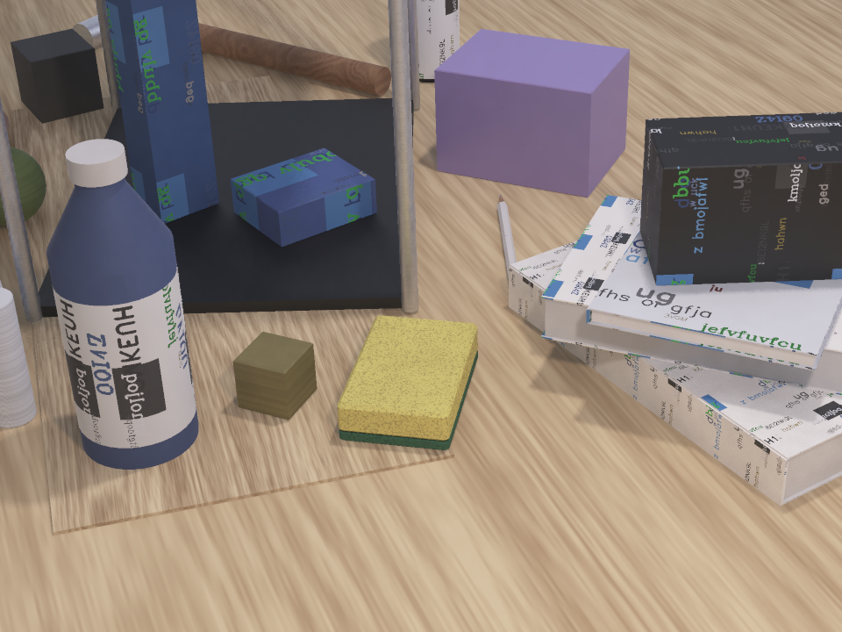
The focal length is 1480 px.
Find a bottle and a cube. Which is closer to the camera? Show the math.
Bottle: pixel (121, 316), depth ≈ 77.7 cm
Cube: pixel (57, 75), depth ≈ 121.9 cm
Depths: 77.7 < 121.9
Closer: bottle
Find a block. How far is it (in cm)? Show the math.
Position in the image: (275, 375)
Edges: (233, 365), (316, 385)
Apparent size = √((316 - 233)² + (385 - 365)²) = 85 px
Actual size ≈ 5.2 cm
Distance = focal length × actual size / apparent size = 1480 × 5.2 / 85 = 90.5 cm
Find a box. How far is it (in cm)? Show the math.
Position in the image: (531, 111)
Edges: (435, 99), (625, 125)
Apparent size = √((625 - 435)² + (125 - 99)²) = 192 px
Actual size ≈ 14.9 cm
Distance = focal length × actual size / apparent size = 1480 × 14.9 / 192 = 114.9 cm
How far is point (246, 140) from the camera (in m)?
1.171
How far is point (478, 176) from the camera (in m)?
1.125
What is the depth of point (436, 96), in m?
1.105
